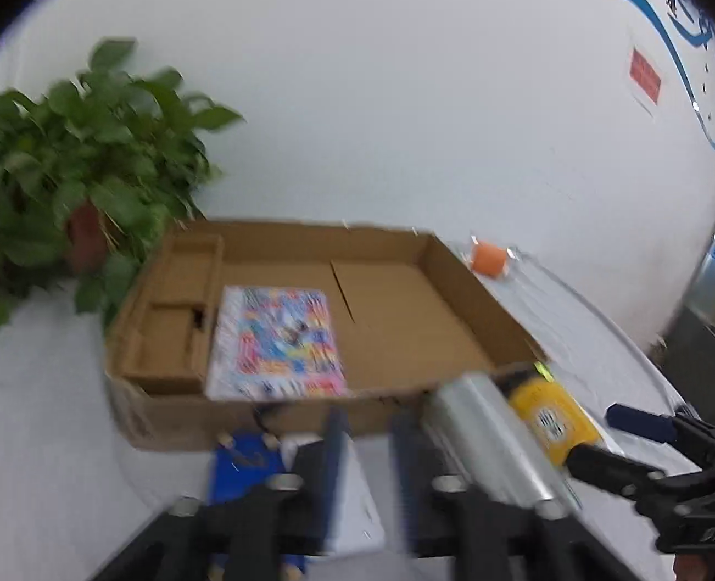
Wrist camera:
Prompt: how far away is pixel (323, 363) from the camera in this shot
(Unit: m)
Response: 0.325 metres from the camera.

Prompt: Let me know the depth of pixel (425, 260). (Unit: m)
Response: Estimated at 0.612 metres.

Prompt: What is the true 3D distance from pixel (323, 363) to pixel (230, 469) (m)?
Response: I'd say 0.141 metres.

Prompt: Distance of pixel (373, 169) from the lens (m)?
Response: 0.651 metres or so.

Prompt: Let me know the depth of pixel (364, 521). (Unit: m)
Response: Approximately 0.188 metres.

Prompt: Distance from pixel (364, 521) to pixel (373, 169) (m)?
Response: It's about 0.610 metres.

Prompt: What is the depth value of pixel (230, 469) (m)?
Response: 0.211 metres.

